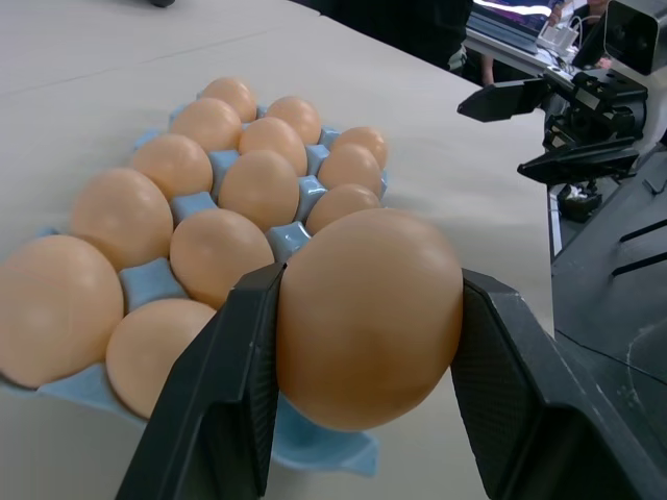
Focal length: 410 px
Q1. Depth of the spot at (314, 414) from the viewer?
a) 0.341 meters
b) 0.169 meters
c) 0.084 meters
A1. c) 0.084 meters

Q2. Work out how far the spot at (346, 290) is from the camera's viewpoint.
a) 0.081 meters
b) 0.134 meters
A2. a) 0.081 meters

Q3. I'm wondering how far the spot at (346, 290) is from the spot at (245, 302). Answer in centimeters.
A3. 1.9 centimeters

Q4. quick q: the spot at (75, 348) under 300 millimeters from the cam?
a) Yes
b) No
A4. a) Yes

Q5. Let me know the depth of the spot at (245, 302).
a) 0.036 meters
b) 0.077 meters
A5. b) 0.077 meters

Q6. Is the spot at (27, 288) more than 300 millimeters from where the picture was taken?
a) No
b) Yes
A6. a) No

